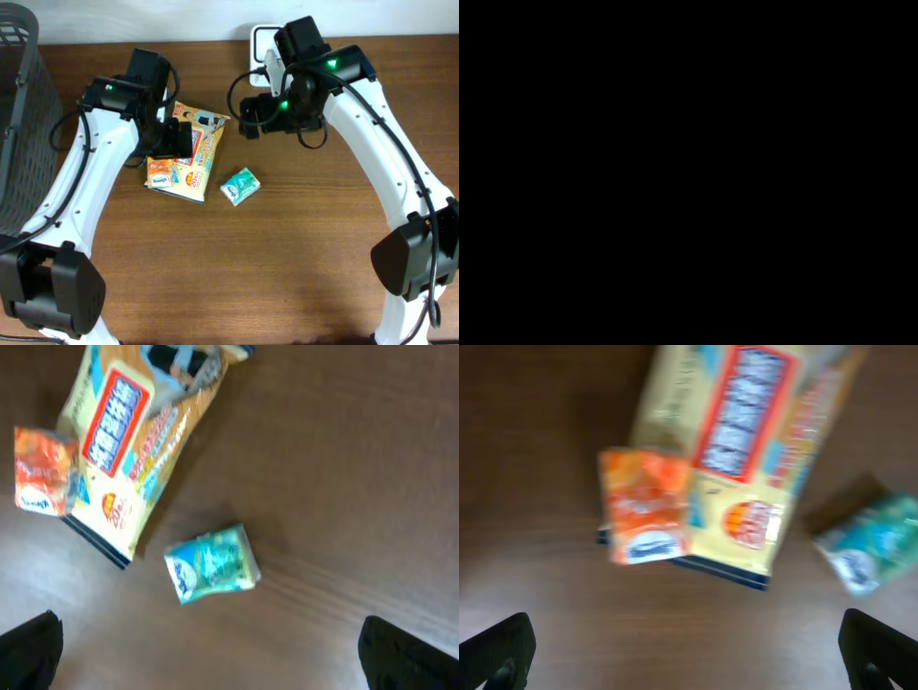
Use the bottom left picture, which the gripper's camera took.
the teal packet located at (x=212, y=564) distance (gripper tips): 168 millimeters
